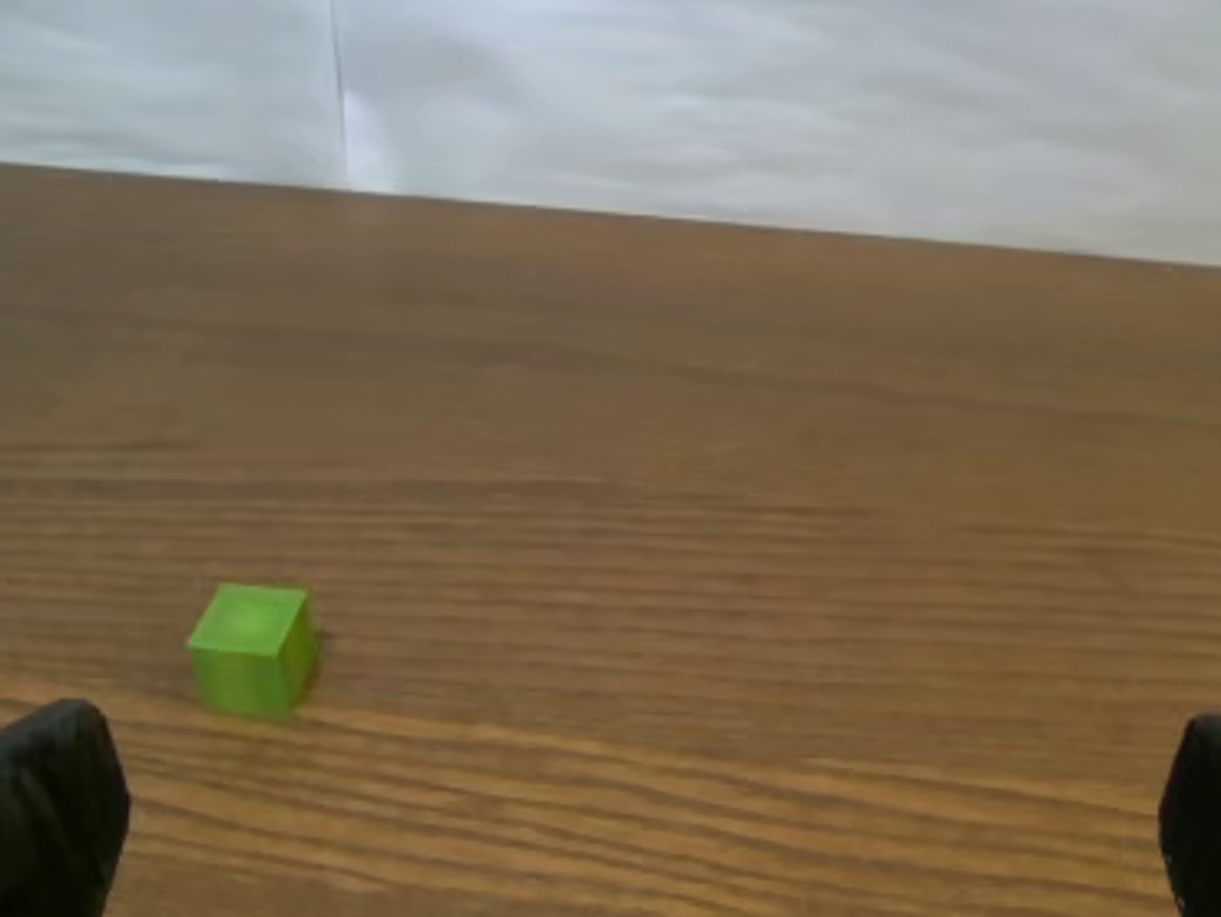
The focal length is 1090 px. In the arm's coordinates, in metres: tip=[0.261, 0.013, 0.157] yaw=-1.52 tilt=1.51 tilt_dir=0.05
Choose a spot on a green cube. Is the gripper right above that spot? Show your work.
Green cube: pixel (256, 640)
Where the gripper would land: below the image
Offset right in the image ≈ -0.107 m
Offset up in the image ≈ 0.163 m
Image right, in the arm's axes = (cos(yaw), sin(yaw)) = (cos(-1.52), sin(-1.52)) = (0.051, -0.999)
Image up, in the arm's axes = (-sin(yaw), cos(yaw)) = (0.999, 0.051)
Move = offset right * image right + offset up * image up = -0.107 * (0.051, -0.999) + 0.163 * (0.999, 0.051) = (0.157, 0.115) m
Target = tip + move = (0.261, 0.013) + (0.157, 0.115) = (0.418, 0.128) m
Length of the move = sqrt(0.157^2 + 0.115^2) = 0.195 m
Lined up (within 0.02 m)? 0.195 >= 0.02, so no
